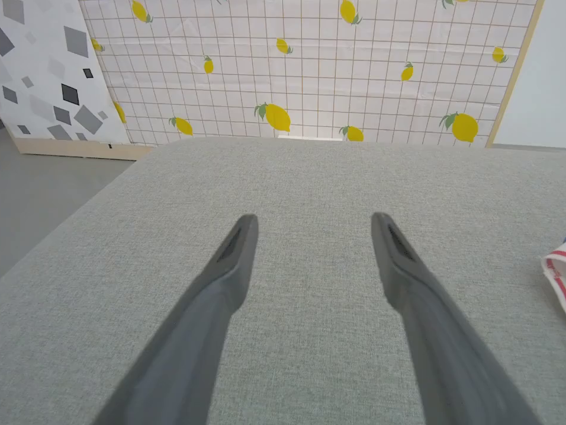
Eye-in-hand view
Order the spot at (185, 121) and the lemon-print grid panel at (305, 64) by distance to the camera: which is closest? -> Should be the lemon-print grid panel at (305, 64).
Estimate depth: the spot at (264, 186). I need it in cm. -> Approximately 33.2 centimeters.
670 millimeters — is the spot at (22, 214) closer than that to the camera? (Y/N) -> N.
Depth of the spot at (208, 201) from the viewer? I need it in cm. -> The camera is 32.0 centimeters from the spot at (208, 201).
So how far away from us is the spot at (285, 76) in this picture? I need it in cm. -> Estimated at 84.7 centimeters.
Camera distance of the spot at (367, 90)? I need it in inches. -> 32.4 inches, roughly.
